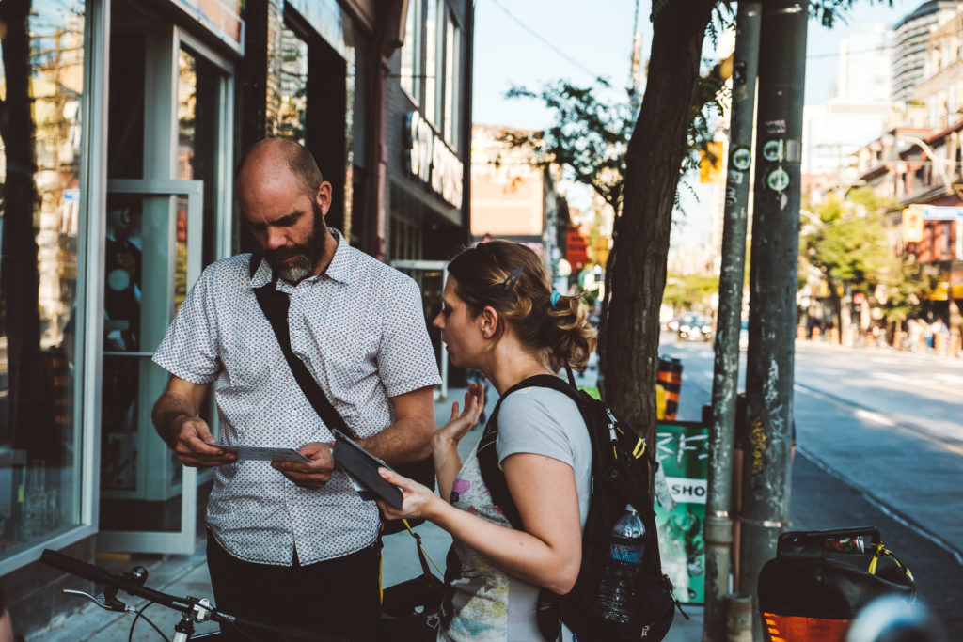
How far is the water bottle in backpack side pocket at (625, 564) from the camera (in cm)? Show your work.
Edges: (632, 505), (611, 621)
Actual span ≈ 24.6 cm
Span in pixels = √((632 − 611)² + (621 − 505)²) = 118 px
Focal length ≈ 900 px
Depth = focal length × actual span / span in pixels = 900 × 24.6 / 118 = 187.6 cm
